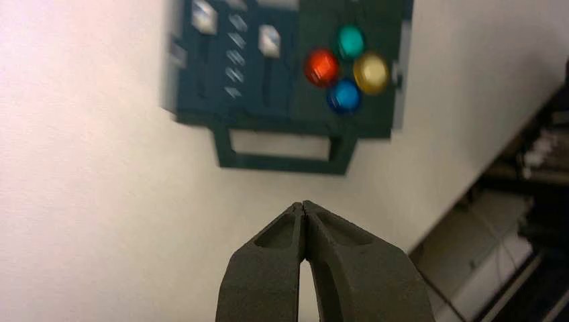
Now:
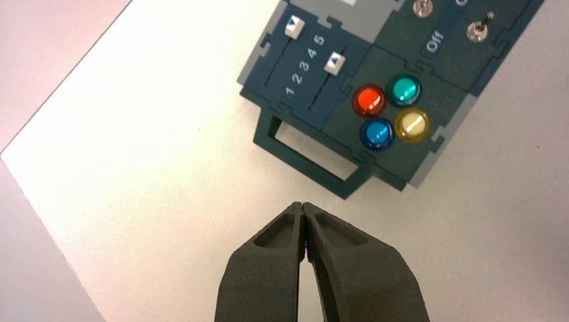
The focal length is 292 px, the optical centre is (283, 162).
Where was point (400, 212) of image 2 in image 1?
[215, 191]
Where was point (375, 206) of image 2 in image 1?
[188, 189]
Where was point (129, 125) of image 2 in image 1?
out of view
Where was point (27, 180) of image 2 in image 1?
out of view
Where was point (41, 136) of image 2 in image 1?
out of view
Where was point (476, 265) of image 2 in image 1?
hidden
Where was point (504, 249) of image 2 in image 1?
hidden
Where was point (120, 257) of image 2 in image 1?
out of view
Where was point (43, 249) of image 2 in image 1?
out of view
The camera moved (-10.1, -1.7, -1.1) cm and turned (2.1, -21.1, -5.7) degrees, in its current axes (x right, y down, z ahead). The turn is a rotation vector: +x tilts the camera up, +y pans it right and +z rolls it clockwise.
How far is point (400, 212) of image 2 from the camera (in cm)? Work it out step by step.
In image 1: (215, 191)
Lens distortion: small
Corrected for the turn = (215, 191) rotated by (-2.1, 21.1, 5.7) degrees = (321, 200)
Shift in x = 321 - 400 = -79 px
Pixels from centre = 321 - 283 = 38 px
Depth = (focal length * move right - pixels from centre * move ahead) / shift = (292 * (-10.1) - 38 * (-1.1)) / (-79) = (-2949.2 - (-41.8)) / (-79) = -2907.4 / (-79) = 36.8 cm
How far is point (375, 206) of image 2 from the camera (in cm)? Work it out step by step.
In image 1: (188, 189)
Lens distortion: small
Corrected for the turn = (188, 189) rotated by (-2.1, 21.1, 5.7) degrees = (296, 194)
Shift in x = 296 - 375 = -79 px
Pixels from centre = 296 - 283 = 13 px
Depth = (focal length * move right - pixels from centre * move ahead) / shift = (292 * (-10.1) - 13 * (-1.1)) / (-79) = (-2949.2 - (-14.3)) / (-79) = -2934.9 / (-79) = 37.2 cm
